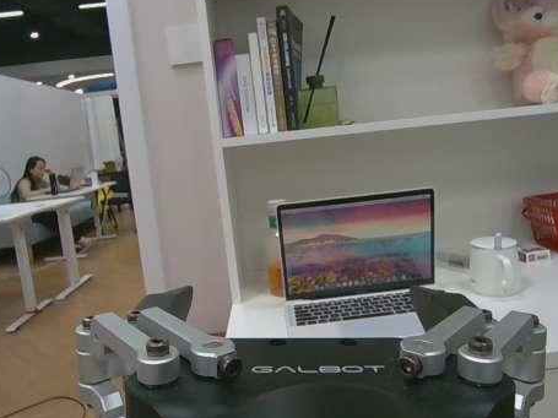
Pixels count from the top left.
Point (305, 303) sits 38 inches from the camera.
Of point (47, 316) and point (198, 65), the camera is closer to point (198, 65).
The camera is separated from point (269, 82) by 39 inches.
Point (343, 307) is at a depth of 36 inches.
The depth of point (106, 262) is 183 inches.
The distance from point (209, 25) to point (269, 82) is 7 inches.
